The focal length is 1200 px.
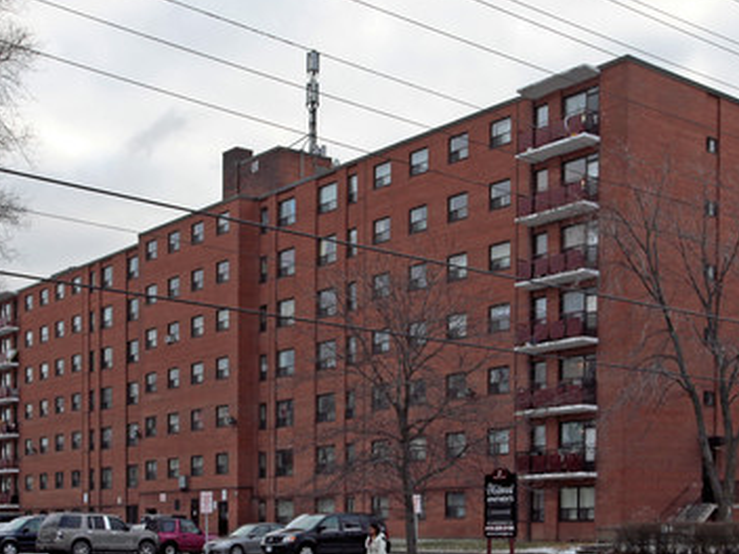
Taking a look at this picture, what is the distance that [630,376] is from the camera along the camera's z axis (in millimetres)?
47061

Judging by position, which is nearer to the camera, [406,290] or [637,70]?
[406,290]

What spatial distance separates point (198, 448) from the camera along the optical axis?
242 feet

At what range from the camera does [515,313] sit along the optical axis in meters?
55.1

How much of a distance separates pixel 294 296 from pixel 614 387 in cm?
2381

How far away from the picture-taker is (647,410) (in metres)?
49.9

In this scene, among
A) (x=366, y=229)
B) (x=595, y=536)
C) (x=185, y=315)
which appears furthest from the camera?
(x=185, y=315)

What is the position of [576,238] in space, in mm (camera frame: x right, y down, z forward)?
(9076, -1703, 52718)

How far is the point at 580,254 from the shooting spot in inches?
2012

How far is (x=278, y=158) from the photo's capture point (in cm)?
7465

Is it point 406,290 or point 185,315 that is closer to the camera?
point 406,290

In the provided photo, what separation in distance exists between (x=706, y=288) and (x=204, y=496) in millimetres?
20164

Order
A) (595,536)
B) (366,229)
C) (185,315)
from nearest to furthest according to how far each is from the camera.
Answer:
(595,536) < (366,229) < (185,315)

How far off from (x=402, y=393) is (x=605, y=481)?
2013 centimetres

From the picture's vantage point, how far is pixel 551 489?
52.8 m

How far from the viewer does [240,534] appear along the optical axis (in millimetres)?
43767

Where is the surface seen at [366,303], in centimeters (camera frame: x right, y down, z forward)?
(-9, 78, 3584)

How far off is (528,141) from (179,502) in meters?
34.7

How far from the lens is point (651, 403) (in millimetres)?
48298

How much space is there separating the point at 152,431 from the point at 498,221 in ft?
109

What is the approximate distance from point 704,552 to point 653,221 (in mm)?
12511

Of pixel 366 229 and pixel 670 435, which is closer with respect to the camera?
pixel 670 435
